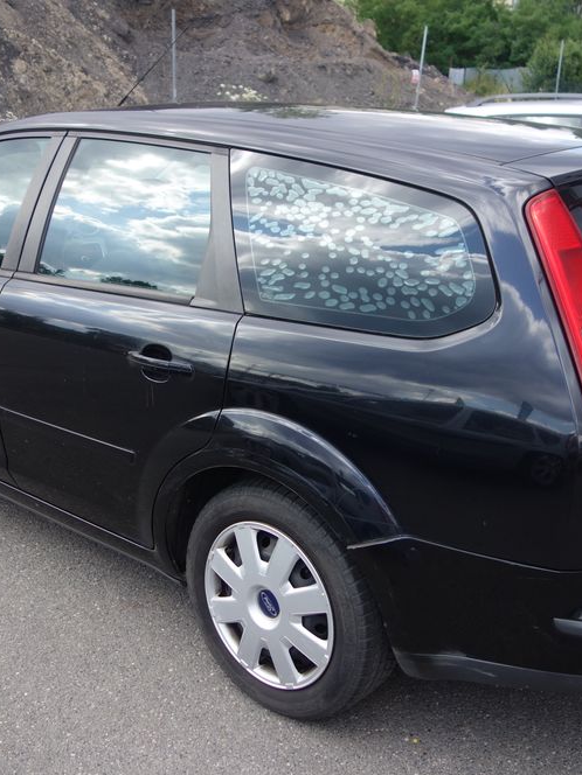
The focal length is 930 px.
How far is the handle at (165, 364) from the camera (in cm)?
233.0
